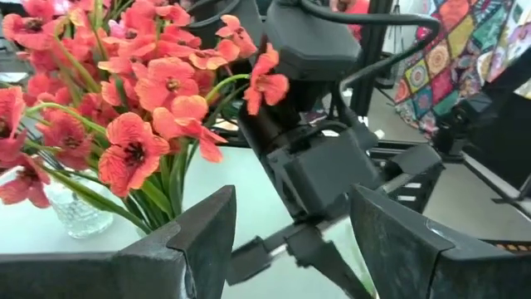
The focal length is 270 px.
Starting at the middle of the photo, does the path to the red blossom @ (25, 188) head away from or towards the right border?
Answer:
Away from.
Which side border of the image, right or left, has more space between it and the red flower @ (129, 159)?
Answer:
Right.
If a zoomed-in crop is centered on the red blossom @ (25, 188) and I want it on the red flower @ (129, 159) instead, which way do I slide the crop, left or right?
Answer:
Right.
